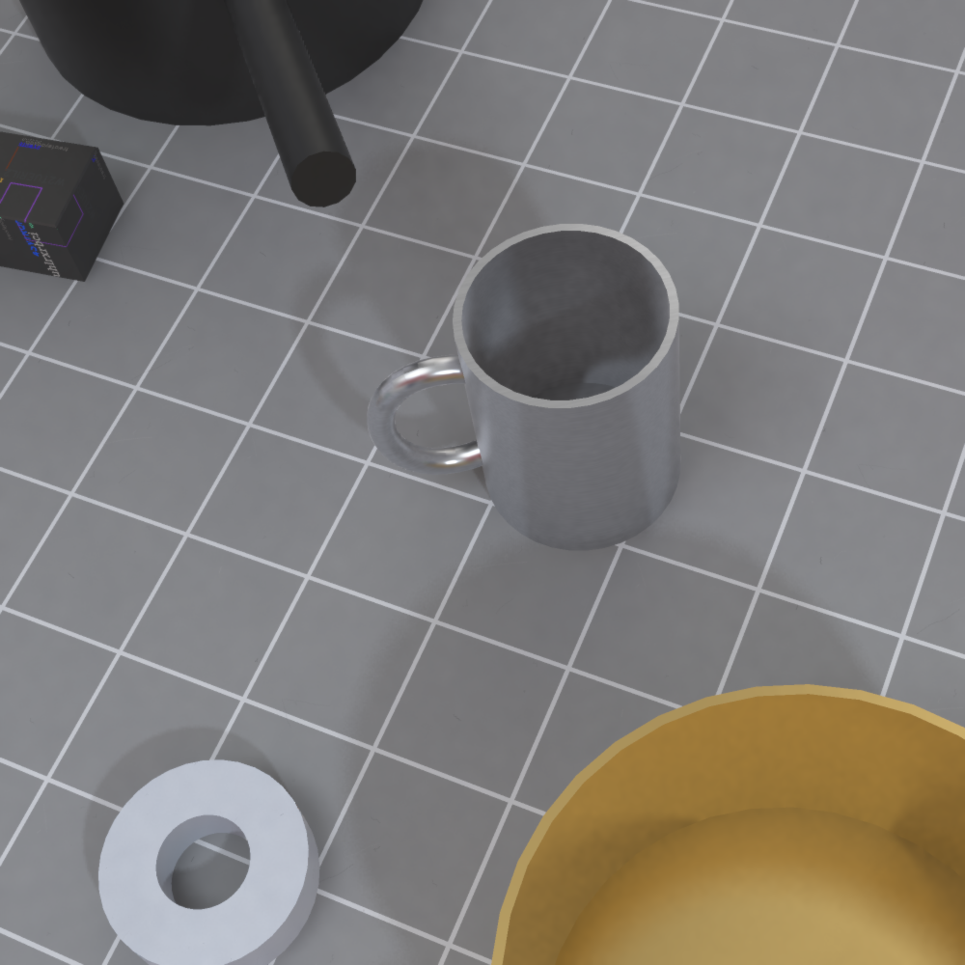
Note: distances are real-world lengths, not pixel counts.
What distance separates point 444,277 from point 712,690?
0.696ft

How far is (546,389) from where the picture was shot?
2.093ft

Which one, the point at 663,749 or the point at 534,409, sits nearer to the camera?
the point at 663,749

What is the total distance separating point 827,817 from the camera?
0.541 m

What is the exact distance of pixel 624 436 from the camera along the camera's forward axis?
1.786ft

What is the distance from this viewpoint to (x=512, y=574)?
0.604 m

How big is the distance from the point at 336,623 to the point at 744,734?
0.174 metres

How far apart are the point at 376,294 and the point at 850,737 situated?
28.7 centimetres

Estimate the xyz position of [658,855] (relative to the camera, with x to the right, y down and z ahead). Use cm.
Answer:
(5.8, 12.3, 54.1)

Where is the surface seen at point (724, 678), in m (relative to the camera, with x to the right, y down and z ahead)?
(0.085, 0.069, 0.574)

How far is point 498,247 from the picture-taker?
557 millimetres

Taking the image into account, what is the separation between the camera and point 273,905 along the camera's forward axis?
532mm

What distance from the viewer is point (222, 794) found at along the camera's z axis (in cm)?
55.3

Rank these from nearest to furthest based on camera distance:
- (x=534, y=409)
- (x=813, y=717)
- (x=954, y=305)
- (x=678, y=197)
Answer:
(x=813, y=717), (x=534, y=409), (x=954, y=305), (x=678, y=197)

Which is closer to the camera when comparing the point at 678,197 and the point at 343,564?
the point at 343,564

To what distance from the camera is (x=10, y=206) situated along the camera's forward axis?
672mm

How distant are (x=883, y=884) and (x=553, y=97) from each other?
0.368 metres

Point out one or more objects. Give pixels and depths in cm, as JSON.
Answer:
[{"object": "mug", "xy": [559, 346], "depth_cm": 61.6}]
